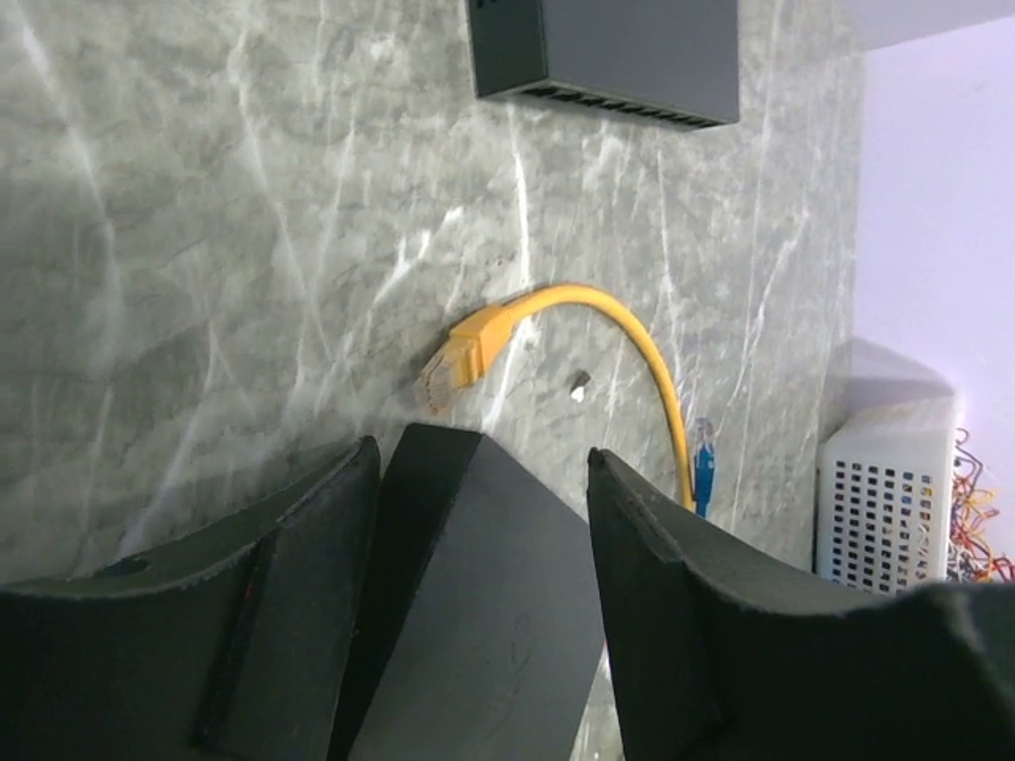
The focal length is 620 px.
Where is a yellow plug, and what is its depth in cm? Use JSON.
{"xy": [470, 349], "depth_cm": 16.1}
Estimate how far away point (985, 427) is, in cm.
66.2
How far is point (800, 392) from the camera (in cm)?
51.5
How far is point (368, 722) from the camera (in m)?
0.126
